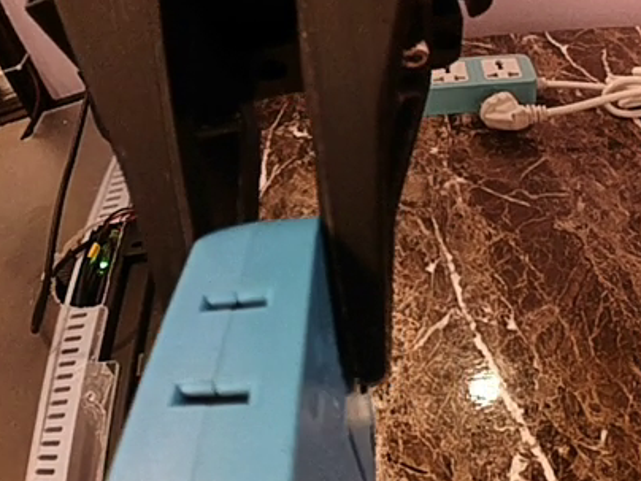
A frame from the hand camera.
Q1. Say the depth of the point at (289, 202). Give it in m. Digits only.
A1. 0.447

Q2. From this vantage point, how far off is the point at (491, 229)? Give it in m. Digits only.
A2. 0.386

Q3. Does the point at (483, 97) lie beyond 0.3 m of the camera? True or false?
A3. True.

Q4. how far away is the point at (246, 273) from the camera in this shot
Give it in m. Digits only.
A4. 0.062

Q5. Which is the closer of the two, the point at (159, 213) or the point at (411, 246)?
A5. point at (159, 213)

